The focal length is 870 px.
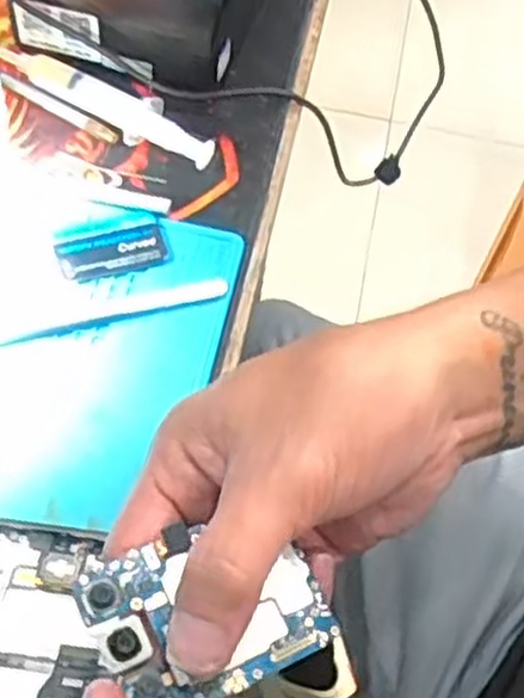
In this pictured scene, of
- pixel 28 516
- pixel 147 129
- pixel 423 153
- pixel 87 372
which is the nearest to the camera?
pixel 28 516

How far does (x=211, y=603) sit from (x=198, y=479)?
0.042 m

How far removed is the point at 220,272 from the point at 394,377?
0.685 feet

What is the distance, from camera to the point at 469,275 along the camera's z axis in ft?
5.350

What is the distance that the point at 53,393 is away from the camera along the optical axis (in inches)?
15.55

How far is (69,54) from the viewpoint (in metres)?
0.497

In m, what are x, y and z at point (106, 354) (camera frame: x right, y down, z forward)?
(-0.073, 0.003, 0.408)

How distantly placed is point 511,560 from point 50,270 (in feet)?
1.047

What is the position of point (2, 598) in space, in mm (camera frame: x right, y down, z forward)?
(-103, 99, 340)

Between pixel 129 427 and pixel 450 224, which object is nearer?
pixel 129 427

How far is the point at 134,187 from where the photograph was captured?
466 millimetres

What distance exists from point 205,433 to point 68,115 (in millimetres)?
290

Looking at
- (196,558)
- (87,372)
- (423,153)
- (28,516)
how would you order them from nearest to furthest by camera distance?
1. (196,558)
2. (28,516)
3. (87,372)
4. (423,153)

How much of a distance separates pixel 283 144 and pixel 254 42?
0.089 meters

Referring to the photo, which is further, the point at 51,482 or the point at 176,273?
the point at 176,273

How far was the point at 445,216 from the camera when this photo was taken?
1555 mm

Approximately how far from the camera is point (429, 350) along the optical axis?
0.822 ft

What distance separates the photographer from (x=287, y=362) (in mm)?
255

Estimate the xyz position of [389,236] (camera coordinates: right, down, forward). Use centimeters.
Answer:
(22.9, -20.1, 156.6)

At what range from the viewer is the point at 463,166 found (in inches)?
59.10

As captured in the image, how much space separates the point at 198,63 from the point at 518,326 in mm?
297

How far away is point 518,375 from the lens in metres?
0.272

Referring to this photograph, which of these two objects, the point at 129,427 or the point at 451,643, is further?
the point at 451,643
